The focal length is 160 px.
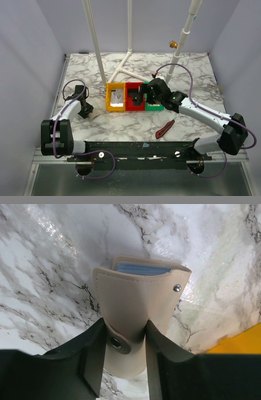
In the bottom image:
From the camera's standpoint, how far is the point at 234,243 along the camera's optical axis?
0.14 meters

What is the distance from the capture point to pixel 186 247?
13.2 centimetres

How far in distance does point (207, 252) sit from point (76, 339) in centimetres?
12.6

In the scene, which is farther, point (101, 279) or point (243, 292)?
point (243, 292)

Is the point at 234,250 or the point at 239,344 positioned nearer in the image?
the point at 234,250

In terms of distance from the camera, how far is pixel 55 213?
109mm

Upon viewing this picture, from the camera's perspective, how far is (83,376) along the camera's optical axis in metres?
0.07

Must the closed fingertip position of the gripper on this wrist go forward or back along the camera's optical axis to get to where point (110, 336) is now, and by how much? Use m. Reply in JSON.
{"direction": "back", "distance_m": 0.018}

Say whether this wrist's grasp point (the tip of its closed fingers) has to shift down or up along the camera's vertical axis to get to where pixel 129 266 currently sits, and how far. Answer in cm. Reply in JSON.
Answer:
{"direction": "up", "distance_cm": 4.9}

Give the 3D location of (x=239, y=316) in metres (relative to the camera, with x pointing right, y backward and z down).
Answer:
(0.125, -0.183, 0.015)

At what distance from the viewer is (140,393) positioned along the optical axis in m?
0.24

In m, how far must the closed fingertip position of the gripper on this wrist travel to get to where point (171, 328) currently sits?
0.06

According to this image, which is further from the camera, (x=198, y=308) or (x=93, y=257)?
(x=198, y=308)

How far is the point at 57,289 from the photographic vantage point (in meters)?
0.14

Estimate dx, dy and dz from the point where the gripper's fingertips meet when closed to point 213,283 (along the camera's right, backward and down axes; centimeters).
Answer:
(8.6, -0.5, -3.9)

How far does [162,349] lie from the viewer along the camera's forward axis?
0.259 feet

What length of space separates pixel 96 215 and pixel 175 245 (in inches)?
2.57

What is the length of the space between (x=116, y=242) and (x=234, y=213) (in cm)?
9.4

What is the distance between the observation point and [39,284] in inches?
5.27

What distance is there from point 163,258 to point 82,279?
71 mm

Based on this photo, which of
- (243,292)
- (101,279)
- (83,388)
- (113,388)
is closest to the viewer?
(83,388)

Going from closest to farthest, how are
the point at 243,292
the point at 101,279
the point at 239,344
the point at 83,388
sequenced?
1. the point at 83,388
2. the point at 101,279
3. the point at 243,292
4. the point at 239,344

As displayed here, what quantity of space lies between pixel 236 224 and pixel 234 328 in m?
0.12

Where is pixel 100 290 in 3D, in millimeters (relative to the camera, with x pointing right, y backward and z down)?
(-22, -116, -10)

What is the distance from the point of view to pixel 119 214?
11.4 centimetres

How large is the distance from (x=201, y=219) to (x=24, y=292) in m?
0.16

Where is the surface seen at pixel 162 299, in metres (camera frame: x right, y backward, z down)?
(0.026, -0.137, -0.004)
